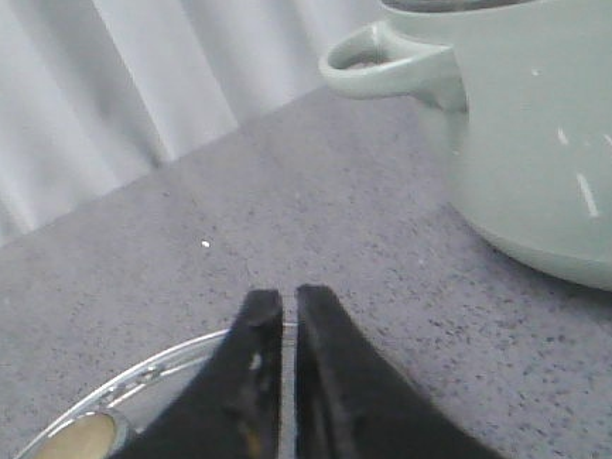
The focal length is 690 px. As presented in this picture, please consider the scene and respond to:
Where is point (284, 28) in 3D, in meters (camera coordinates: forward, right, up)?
(0.659, -0.020, 0.193)

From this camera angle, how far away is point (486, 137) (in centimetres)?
25.9

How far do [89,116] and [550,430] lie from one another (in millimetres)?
530

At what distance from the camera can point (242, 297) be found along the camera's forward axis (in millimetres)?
417

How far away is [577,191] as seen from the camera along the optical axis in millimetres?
246

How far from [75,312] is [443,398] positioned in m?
0.298

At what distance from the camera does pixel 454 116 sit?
0.875ft

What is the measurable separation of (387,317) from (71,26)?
1.448 ft

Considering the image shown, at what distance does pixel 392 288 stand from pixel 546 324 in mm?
86

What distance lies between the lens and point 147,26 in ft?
2.056

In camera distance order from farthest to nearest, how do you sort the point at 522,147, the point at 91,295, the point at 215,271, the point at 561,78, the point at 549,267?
the point at 91,295, the point at 215,271, the point at 549,267, the point at 522,147, the point at 561,78

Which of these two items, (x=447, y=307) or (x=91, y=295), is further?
(x=91, y=295)

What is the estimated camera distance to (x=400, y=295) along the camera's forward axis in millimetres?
355

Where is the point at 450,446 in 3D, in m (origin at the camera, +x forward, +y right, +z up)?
(0.070, 0.014, -0.021)

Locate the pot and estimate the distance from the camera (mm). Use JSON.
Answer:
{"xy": [594, 146], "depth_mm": 232}

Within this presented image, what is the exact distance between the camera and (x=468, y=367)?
11.70 inches

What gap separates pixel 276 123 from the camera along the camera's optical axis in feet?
2.133

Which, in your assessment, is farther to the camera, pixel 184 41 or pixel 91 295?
pixel 184 41
